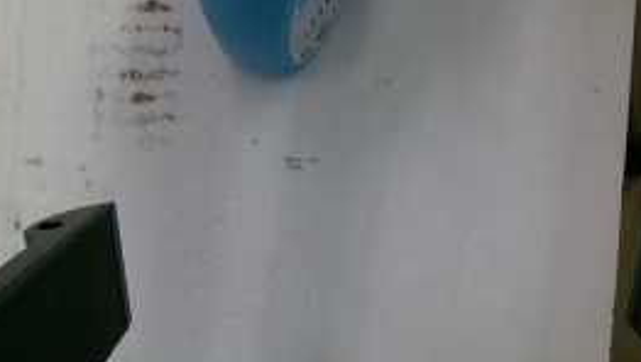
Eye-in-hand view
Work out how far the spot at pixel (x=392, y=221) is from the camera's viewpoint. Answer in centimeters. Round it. 26 cm
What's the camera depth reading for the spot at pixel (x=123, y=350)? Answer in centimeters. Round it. 25 cm
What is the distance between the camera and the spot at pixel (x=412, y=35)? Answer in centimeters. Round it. 26 cm
